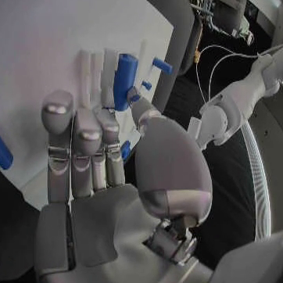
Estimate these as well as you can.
farther from viewpoint the blue block at (x=123, y=80) vs pixel (x=180, y=109):
pixel (x=180, y=109)
nearer to lens (pixel (x=91, y=19) / pixel (x=129, y=27)):
pixel (x=91, y=19)
pixel (x=116, y=88) camera depth (millimeters):
115
distance camera to pixel (x=151, y=13) (millimeters):
120
closer: pixel (x=113, y=51) or pixel (x=80, y=20):
pixel (x=80, y=20)
